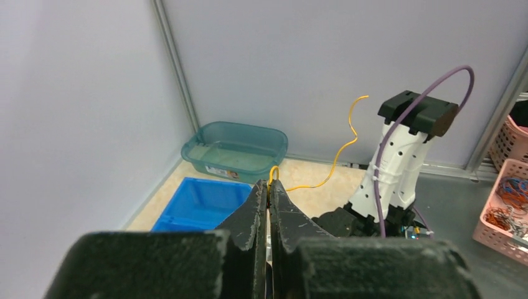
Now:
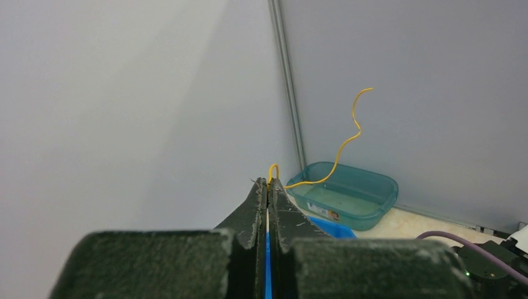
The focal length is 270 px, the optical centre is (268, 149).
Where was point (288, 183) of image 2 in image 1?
[183, 148]
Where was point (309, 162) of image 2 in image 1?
[202, 123]
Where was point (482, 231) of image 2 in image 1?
[351, 166]
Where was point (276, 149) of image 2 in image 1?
[165, 114]
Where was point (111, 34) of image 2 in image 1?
out of view
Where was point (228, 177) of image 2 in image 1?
[110, 153]
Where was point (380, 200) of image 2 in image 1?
[272, 152]
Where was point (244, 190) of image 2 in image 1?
[133, 163]
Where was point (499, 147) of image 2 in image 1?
[361, 97]
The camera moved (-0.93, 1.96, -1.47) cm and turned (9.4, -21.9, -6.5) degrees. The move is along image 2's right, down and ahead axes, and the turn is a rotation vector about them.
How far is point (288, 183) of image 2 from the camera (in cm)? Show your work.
Match in image 1: (183, 148)
Lens distortion: small
With the camera's turn undone = (183, 148) rotated by (-9.4, 21.9, 6.5) degrees = (287, 189)
Disparity in y = 189 - 183 = 6 px, too small to triangulate
Estimated depth: about 113.8 cm
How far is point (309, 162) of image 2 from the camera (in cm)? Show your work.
Match in image 1: (202, 123)
Lens distortion: small
With the camera's turn undone = (202, 123) rotated by (-9.4, 21.9, 6.5) degrees = (308, 167)
Disparity in y = 167 - 162 = 5 px, too small to triangulate
Estimated depth: about 118.2 cm
